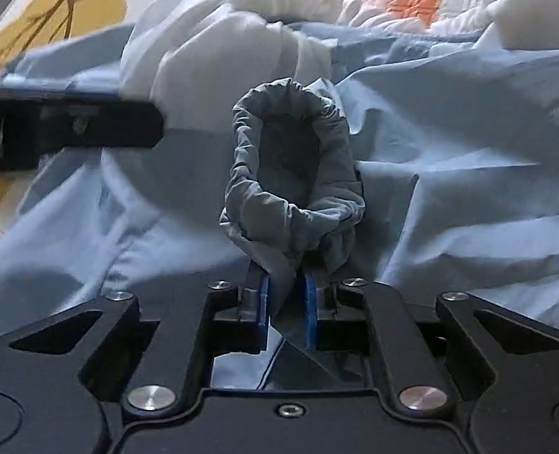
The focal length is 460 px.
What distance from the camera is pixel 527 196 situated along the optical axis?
0.14 meters

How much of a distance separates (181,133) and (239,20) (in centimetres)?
6.4

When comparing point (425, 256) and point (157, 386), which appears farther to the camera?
point (425, 256)

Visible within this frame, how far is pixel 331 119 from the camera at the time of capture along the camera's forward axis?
14.2cm

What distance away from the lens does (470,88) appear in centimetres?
16.2

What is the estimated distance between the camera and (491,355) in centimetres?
6.4

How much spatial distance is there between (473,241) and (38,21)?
51.3 cm

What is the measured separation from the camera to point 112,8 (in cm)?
36.4

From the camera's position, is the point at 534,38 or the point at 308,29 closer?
the point at 534,38

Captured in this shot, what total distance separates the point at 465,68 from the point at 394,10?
0.11 m

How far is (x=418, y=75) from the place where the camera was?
16.4 cm

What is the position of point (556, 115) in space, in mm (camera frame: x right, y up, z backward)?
(104, 39, -147)

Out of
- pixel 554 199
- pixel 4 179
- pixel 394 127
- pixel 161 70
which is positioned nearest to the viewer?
pixel 554 199

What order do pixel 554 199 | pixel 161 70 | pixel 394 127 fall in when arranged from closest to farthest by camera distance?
pixel 554 199
pixel 394 127
pixel 161 70

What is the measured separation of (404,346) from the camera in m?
0.07

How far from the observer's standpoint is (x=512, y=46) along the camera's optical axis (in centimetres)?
16.1

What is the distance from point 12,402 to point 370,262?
129 millimetres

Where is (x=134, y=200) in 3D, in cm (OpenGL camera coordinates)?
(-7.3, 1.2, -22.5)

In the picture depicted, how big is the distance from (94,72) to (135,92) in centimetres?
10.0

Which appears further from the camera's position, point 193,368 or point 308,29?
point 308,29

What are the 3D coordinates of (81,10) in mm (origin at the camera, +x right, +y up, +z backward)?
(-200, 208, -393)

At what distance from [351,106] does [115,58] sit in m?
0.21

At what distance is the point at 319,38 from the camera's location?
0.743 ft
